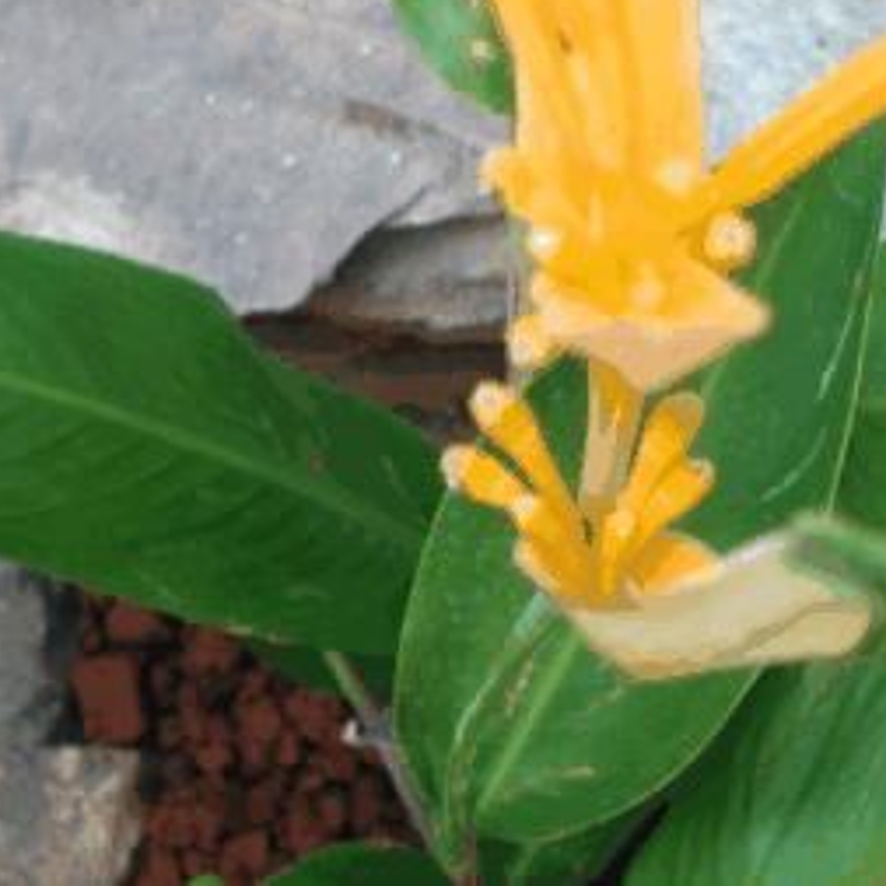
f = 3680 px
### gripper aperture needed for the broad green leaf near x=527, y=660? (Unit: inches)
2.2 inches

### Tell me the distance from the viewpoint to the plant stem near x=383, y=744. (Unit: inches)
27.2 inches

### between the broad green leaf near x=527, y=660 and the gray rock near x=92, y=85 which is further from camera
the gray rock

